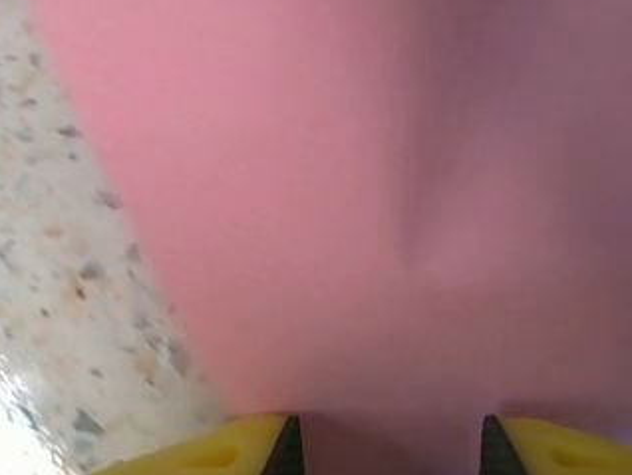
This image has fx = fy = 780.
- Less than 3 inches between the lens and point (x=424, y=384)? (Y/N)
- N
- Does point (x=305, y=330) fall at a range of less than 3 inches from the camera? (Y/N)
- N
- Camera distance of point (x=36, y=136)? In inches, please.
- 4.1 inches
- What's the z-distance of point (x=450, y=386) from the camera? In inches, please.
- 4.2 inches
